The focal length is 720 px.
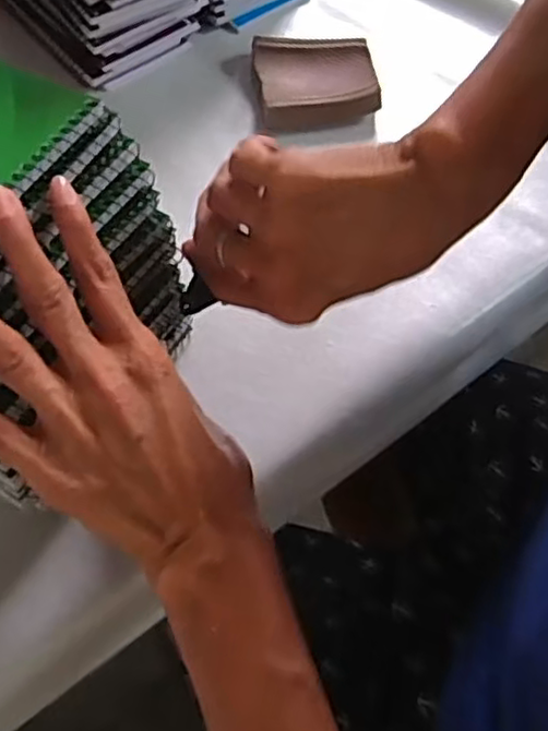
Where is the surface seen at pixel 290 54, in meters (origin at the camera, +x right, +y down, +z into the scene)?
(0.013, -0.238, 0.522)

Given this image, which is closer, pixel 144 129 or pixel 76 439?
pixel 76 439

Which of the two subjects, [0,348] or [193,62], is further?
[193,62]

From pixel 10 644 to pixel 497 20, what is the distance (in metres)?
0.548

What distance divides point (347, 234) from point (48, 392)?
0.135 meters

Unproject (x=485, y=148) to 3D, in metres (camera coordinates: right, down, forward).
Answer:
(0.086, -0.088, 0.283)

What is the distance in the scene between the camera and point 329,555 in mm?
583

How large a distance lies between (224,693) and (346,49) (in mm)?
440

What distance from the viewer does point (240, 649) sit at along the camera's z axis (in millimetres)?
286

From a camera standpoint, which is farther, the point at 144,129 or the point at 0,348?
the point at 144,129

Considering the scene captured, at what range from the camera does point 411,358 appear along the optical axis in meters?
0.432

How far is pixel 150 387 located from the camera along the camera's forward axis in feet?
0.997

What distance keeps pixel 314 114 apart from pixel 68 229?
259mm

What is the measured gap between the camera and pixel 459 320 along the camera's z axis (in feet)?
1.459

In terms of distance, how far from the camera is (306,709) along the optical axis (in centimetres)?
28.3

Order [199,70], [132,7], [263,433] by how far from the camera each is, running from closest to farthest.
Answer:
1. [263,433]
2. [132,7]
3. [199,70]

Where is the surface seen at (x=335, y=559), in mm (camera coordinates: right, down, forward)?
(47, 142, 579)

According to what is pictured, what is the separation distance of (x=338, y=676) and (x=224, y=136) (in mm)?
378

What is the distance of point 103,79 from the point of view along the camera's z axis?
1.682 ft

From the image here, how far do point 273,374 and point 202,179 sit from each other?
0.153 meters

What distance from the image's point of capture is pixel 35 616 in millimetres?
368

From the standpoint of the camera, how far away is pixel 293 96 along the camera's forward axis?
0.497 metres

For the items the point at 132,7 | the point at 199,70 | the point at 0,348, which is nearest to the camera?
the point at 0,348
